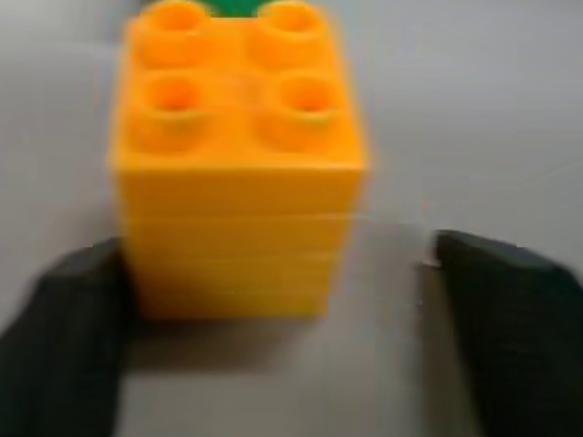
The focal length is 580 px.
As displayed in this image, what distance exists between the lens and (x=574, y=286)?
0.080 meters

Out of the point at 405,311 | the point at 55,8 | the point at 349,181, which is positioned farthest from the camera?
the point at 55,8

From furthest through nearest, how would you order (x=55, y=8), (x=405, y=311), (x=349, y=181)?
(x=55, y=8)
(x=405, y=311)
(x=349, y=181)

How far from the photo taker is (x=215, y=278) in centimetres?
8.6

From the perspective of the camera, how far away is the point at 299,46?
0.084m

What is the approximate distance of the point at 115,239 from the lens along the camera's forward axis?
0.319 feet

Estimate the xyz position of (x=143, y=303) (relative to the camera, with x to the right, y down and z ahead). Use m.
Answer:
(-0.024, 0.014, 0.091)

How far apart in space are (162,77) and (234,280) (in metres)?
0.031

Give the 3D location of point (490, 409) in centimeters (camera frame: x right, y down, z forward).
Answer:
(2.9, 2.8, 8.7)

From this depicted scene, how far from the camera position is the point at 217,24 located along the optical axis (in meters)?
0.090

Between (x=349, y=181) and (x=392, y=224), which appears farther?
(x=392, y=224)

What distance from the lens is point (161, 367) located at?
88mm

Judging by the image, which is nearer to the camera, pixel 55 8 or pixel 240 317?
pixel 240 317

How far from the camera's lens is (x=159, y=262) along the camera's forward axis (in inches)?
3.26

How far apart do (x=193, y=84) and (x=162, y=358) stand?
42 mm

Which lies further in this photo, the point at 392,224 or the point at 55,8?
the point at 55,8

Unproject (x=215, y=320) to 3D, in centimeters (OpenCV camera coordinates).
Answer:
(-1.2, 1.7, 9.4)

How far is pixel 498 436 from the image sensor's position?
8.5 centimetres

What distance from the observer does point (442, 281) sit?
0.339ft

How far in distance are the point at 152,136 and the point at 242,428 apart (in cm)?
4.4

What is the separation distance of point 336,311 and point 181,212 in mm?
36

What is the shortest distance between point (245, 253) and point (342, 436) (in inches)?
1.21
